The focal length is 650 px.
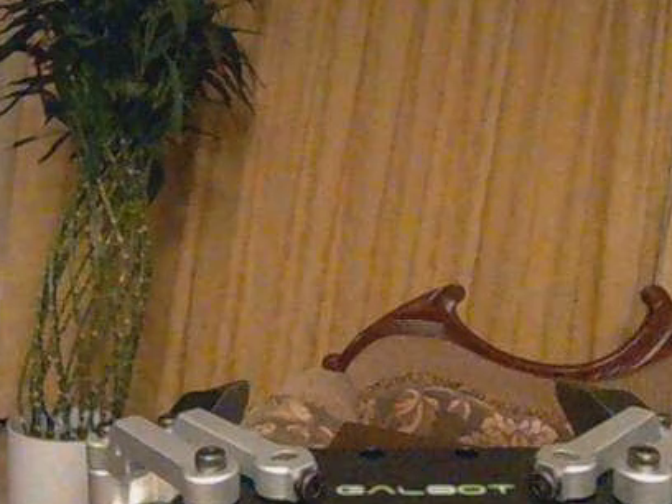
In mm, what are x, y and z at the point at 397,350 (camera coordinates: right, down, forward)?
(176, 275, 1825)

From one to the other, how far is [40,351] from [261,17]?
1.43 meters

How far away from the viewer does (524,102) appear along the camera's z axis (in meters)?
2.31

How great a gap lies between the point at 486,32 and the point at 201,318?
1517 millimetres

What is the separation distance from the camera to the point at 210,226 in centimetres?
251.2

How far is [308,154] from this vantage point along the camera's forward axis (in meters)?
2.45

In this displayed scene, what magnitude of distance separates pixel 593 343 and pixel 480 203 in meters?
0.65

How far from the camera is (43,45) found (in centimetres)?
186.4

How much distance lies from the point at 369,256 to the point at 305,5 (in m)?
0.98

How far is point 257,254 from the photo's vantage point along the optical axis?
2.50 m

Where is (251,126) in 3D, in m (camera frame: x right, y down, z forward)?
(-0.320, -0.482, 2.483)

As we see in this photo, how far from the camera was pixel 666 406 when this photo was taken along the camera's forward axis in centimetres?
166.3

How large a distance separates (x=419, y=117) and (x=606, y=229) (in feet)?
2.58

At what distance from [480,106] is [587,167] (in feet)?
1.45

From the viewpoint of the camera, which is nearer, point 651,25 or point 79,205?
point 79,205

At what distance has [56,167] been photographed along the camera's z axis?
2.60 meters

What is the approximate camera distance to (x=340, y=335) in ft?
8.08

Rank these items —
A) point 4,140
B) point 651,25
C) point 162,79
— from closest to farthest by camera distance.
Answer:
point 162,79 < point 651,25 < point 4,140

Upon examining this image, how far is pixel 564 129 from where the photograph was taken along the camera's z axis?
228.4 centimetres

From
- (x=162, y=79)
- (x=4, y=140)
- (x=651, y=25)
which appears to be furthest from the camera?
(x=4, y=140)

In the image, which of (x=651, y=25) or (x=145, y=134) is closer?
(x=145, y=134)

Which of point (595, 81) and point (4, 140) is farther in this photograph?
point (4, 140)

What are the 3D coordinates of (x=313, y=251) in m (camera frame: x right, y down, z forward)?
(-0.081, -0.005, 2.470)
